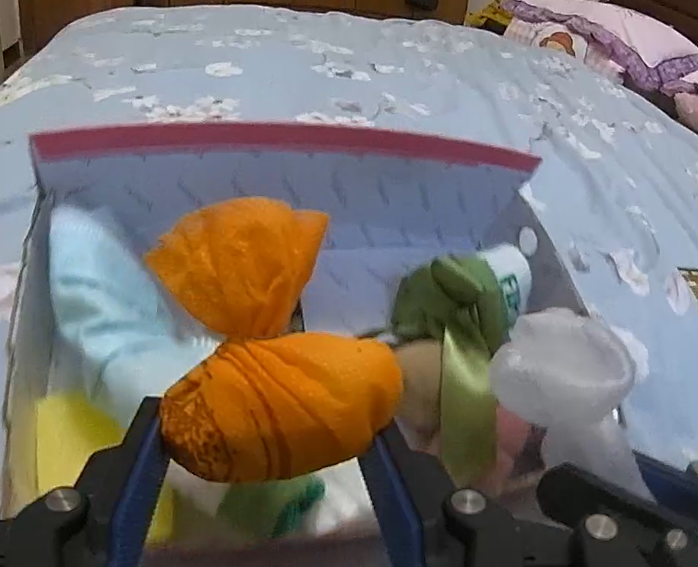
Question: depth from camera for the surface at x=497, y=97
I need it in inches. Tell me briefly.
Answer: The surface at x=497, y=97 has a depth from the camera of 29.2 inches.

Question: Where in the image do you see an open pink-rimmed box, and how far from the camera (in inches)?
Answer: x=281, y=147, 8.6 inches

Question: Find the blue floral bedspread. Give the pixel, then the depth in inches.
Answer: x=357, y=75, 26.5 inches

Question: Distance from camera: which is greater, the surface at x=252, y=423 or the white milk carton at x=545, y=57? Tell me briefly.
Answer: I'd need a view that shows the white milk carton, and this one doesn't.

